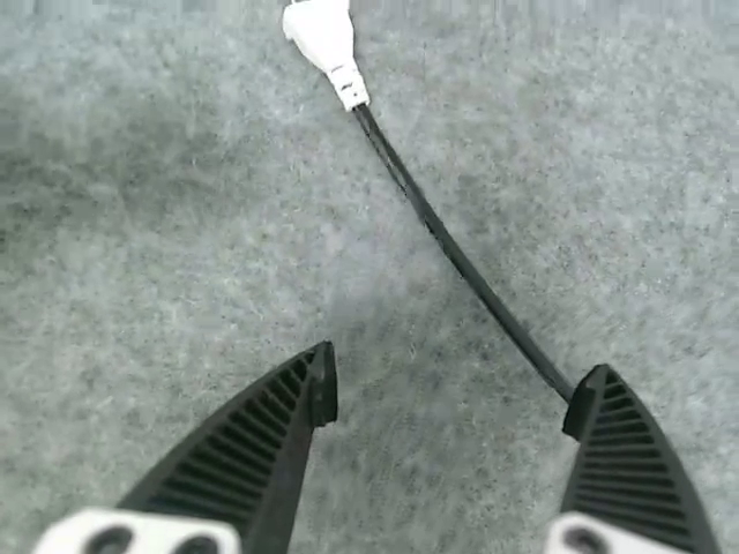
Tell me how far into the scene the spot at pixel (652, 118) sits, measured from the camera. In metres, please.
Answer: 0.211 m
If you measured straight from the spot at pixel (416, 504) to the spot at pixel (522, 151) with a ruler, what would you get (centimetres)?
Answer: 12.9 cm
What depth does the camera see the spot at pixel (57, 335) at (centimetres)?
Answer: 15.2 cm
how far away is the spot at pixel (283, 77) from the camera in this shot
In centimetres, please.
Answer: 18.0 cm
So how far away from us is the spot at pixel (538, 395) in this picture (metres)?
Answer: 0.179 m
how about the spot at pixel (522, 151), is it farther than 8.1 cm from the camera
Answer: Yep
